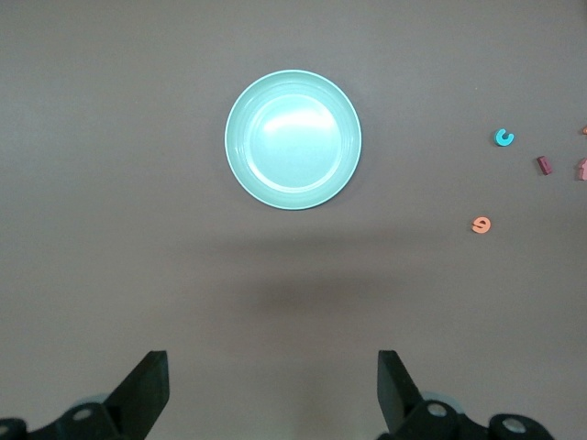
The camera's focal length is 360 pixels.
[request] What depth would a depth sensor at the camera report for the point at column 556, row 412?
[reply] 59.2 cm
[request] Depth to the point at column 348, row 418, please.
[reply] 61.7 cm
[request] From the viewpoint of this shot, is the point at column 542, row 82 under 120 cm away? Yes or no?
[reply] yes
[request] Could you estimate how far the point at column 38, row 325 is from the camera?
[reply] 61.8 cm
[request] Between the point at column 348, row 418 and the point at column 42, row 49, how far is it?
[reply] 77.1 cm
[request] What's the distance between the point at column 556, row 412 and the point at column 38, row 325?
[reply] 90.0 cm
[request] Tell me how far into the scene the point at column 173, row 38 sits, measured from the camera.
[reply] 51.9 cm
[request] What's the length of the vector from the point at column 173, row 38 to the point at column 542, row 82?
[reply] 53.6 cm
